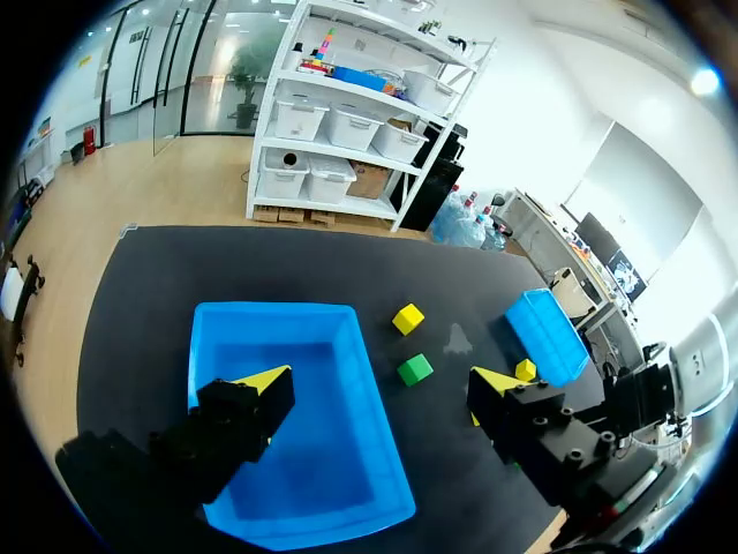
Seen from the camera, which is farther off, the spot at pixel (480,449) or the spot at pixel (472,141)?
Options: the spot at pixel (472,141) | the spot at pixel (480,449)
the spot at pixel (472,141)

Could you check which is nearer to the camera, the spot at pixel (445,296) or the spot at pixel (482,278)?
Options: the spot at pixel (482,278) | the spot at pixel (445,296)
the spot at pixel (445,296)

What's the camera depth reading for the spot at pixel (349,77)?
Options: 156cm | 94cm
94cm

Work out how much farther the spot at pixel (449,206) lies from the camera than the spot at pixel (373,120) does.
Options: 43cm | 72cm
72cm

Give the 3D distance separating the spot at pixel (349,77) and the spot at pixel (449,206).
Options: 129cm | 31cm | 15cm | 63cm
129cm

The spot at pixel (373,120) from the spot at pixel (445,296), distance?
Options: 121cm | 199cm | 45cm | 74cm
121cm

